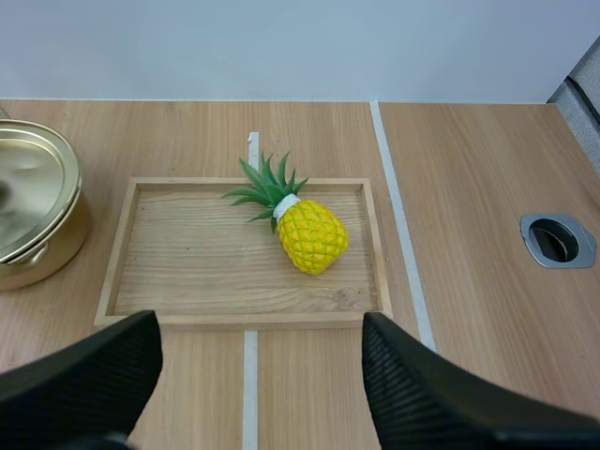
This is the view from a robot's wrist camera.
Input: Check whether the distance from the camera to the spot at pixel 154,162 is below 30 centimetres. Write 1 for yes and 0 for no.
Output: 0
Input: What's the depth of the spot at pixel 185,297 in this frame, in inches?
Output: About 13.4 inches from the camera.
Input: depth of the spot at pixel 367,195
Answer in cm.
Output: The depth is 39.2 centimetres.
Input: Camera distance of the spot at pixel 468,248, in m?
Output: It's 0.393 metres away.
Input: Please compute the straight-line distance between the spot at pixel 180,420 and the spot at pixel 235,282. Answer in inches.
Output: I get 4.9 inches.
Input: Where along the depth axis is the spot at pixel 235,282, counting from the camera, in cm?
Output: It's 35.0 centimetres away.
